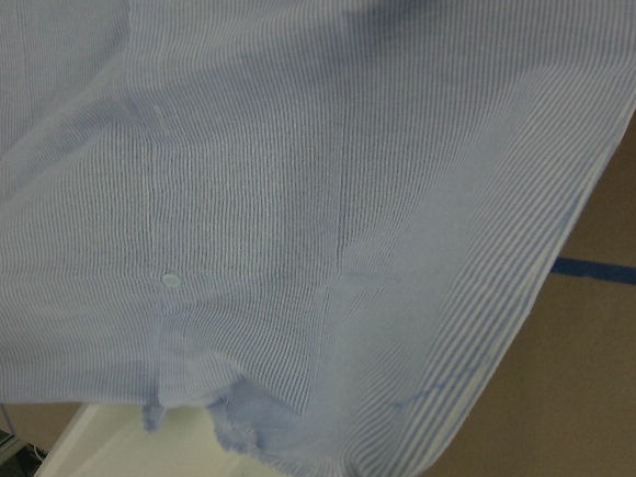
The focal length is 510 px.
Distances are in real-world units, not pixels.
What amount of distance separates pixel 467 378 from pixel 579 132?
0.386 ft

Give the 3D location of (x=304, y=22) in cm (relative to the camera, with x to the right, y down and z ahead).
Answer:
(-0.7, -10.9, 25.5)

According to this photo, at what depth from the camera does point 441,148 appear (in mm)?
255

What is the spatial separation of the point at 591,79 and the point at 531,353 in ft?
0.532

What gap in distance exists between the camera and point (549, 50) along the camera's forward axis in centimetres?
23.3

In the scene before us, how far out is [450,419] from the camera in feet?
0.535

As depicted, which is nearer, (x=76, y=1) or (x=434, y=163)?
(x=434, y=163)

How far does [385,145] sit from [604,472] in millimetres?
247

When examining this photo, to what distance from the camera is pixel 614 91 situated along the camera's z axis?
0.218 m

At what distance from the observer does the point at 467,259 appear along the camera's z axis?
19.6cm

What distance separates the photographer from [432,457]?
156mm

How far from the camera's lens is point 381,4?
0.245 meters

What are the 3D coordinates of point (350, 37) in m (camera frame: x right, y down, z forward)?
(0.016, -0.101, 0.254)

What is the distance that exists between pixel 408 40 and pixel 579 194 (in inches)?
4.54

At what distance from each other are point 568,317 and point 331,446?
0.585 ft

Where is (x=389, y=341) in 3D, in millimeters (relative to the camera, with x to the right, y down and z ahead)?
(29, 42, 204)

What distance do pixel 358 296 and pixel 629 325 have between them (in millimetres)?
153

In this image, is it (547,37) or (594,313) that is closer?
(547,37)

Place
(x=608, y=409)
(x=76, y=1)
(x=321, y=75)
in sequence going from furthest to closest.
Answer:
(x=76, y=1)
(x=608, y=409)
(x=321, y=75)

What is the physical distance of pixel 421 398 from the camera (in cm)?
16.7

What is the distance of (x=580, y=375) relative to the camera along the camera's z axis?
0.967 ft

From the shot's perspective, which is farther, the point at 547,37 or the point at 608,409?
the point at 608,409

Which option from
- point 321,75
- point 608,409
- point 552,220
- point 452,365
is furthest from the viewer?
point 608,409
